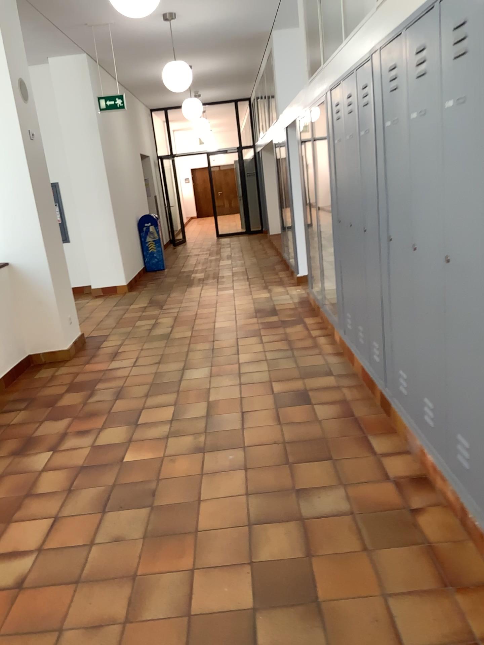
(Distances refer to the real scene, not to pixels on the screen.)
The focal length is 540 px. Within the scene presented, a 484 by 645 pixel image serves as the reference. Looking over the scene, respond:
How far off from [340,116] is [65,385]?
312 cm

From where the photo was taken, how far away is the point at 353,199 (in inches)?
149

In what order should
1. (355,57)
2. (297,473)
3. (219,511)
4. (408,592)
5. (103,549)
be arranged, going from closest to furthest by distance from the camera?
(408,592), (103,549), (219,511), (297,473), (355,57)

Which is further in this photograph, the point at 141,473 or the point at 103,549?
the point at 141,473

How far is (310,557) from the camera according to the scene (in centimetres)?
227

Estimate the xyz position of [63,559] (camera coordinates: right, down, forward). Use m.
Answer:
(-0.81, 1.11, 2.44)

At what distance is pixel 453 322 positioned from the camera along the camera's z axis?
7.34 feet

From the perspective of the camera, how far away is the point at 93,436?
3643mm

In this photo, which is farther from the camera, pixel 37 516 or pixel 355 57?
pixel 355 57

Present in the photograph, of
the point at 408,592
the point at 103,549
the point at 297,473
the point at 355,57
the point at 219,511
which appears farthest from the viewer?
the point at 355,57

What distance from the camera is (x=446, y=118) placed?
211cm

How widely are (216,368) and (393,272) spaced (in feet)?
6.71

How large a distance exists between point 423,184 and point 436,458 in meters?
1.33

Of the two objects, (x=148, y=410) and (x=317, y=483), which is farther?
(x=148, y=410)

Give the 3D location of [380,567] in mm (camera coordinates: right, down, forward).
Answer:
(566, 1019, 2180)

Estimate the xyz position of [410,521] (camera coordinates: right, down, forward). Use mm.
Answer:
(767, 931, 2430)

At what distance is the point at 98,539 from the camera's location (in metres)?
2.55

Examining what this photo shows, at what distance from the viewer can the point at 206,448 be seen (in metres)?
3.30

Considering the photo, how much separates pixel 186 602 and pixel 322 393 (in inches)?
81.3

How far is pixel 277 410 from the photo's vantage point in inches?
146

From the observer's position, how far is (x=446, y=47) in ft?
6.65

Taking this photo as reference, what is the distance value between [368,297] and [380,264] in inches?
16.9

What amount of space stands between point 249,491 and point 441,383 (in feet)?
3.65
